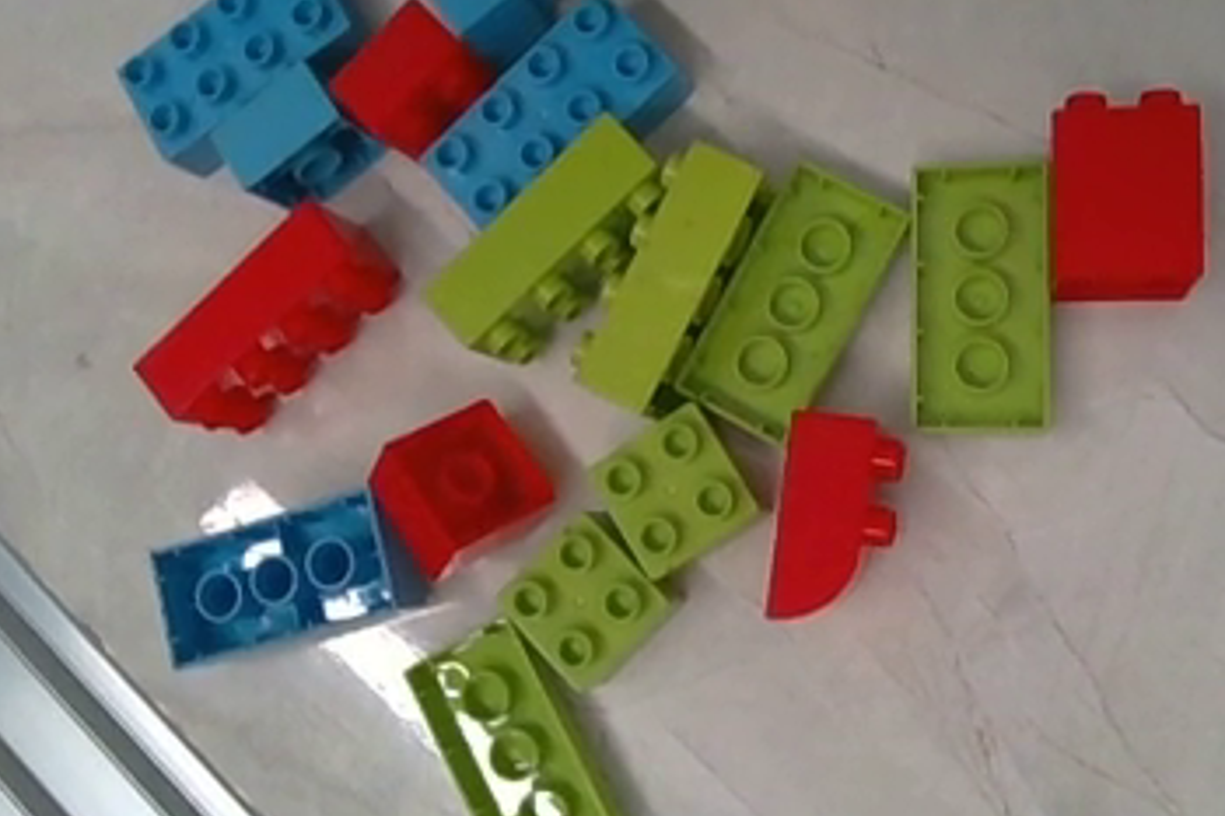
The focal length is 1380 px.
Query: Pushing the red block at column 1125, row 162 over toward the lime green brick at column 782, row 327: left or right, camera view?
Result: Left.
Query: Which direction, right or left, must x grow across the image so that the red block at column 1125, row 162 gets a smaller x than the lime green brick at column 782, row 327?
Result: Left.
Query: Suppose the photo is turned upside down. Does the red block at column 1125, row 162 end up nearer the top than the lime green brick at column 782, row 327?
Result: No.
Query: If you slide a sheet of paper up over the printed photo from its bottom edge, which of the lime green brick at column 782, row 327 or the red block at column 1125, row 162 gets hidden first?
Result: The lime green brick.
